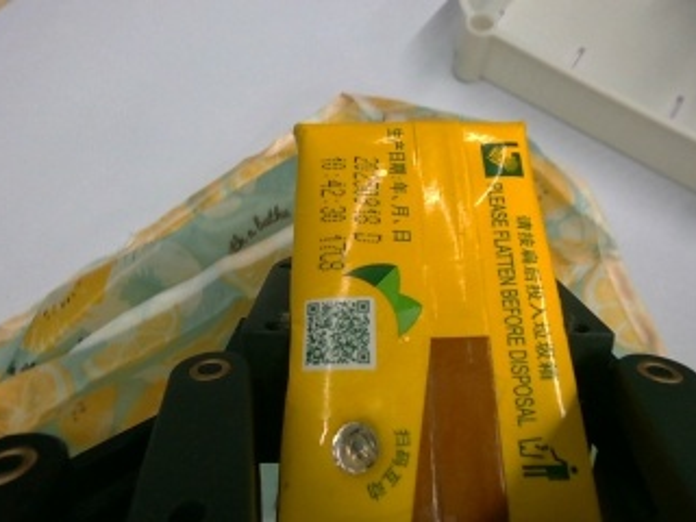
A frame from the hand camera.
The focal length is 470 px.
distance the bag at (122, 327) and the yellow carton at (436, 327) Straight line: 0.125 m.
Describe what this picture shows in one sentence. A yellow drink carton printed with Chinese and English text, a QR code and a green leaf is held between black gripper fingers above a crumpled fruit-patterned item on a white surface, with part of a white plastic object at the upper right.
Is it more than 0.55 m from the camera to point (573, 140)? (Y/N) N
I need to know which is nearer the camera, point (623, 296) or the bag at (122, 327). I'd say the bag at (122, 327).
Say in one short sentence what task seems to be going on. A gripper seems to be picking up or moving a yellow drink carton.
